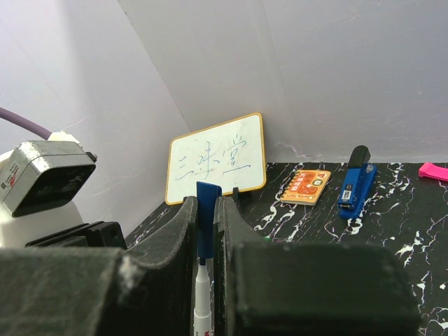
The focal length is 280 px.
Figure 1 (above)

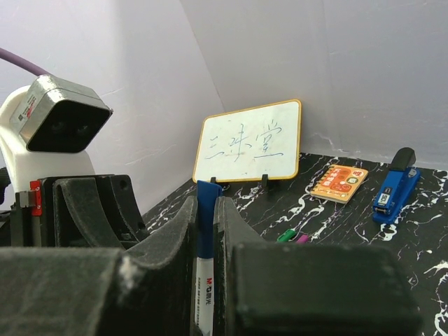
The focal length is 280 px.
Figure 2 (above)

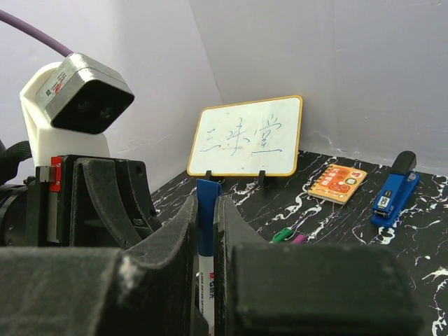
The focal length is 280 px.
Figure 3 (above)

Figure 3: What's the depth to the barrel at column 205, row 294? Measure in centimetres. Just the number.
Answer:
15.1
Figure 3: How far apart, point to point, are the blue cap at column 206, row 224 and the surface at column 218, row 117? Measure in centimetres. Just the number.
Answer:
65.4
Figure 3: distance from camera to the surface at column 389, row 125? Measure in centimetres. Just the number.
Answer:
55.0
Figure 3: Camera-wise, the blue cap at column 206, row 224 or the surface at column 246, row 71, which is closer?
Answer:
blue cap at column 206, row 224
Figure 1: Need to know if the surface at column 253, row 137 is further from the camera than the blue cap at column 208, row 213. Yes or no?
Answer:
yes
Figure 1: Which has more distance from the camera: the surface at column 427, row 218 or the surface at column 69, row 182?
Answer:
surface at column 427, row 218
